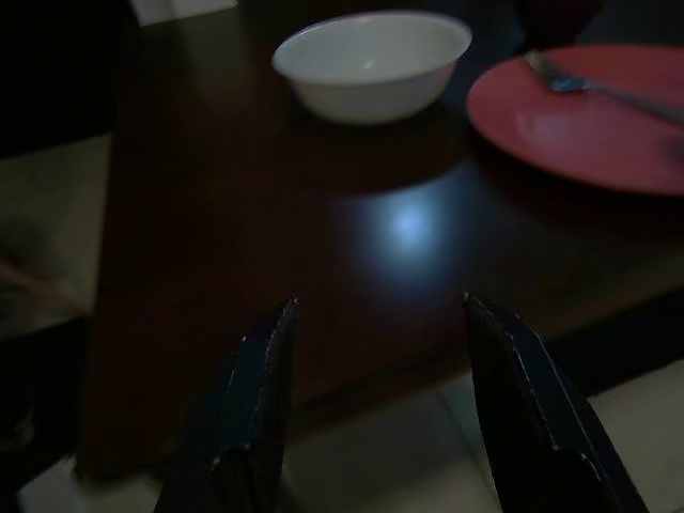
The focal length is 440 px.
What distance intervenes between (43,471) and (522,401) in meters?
1.012

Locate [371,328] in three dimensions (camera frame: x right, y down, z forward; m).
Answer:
(0.012, 0.034, 0.207)

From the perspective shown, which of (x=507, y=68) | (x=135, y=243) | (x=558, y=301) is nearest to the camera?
(x=558, y=301)

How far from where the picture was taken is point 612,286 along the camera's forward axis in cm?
21.2

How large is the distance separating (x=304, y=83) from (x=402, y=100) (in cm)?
7.6

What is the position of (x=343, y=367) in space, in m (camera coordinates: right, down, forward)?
(-0.001, 0.049, 0.194)

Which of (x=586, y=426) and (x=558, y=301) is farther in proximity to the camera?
(x=558, y=301)

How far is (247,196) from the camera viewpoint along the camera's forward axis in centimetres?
30.3

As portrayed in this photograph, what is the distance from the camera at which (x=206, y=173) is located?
331mm

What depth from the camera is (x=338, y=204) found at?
0.283 m

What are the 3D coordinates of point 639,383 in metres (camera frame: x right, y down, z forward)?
(0.560, 0.241, 0.833)

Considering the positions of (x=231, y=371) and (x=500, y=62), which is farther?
(x=500, y=62)

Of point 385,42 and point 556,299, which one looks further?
point 385,42

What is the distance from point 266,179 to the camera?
316 millimetres

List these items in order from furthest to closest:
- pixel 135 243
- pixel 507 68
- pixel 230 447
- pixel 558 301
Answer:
pixel 507 68, pixel 135 243, pixel 558 301, pixel 230 447

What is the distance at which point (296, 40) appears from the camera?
0.388 metres

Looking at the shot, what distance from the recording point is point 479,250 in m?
0.237

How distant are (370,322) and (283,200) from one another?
4.78 inches

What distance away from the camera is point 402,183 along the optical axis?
292 millimetres

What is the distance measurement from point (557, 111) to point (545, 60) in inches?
3.07

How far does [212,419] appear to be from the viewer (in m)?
0.069

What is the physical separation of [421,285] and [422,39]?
10.28 inches

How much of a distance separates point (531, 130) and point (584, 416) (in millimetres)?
276
